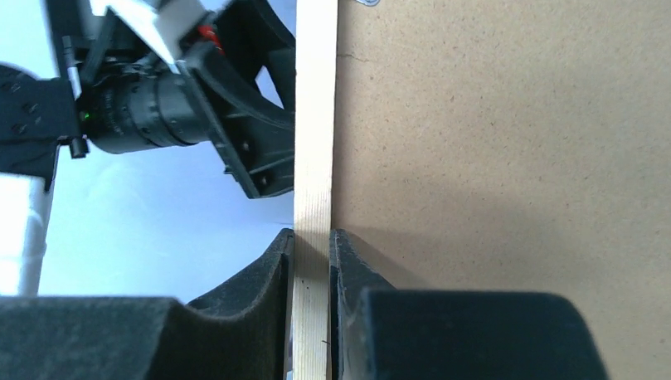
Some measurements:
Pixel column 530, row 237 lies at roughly one hundred sixty-eight millimetres from the camera.
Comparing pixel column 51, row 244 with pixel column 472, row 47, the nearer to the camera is pixel column 472, row 47.
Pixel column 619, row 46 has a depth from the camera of one hundred sixty-two millimetres.
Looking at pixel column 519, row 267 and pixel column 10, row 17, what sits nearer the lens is pixel column 519, row 267.
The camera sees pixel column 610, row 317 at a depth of one hundred seventy millimetres.
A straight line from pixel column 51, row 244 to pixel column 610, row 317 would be five hundred sixty-seven millimetres long.
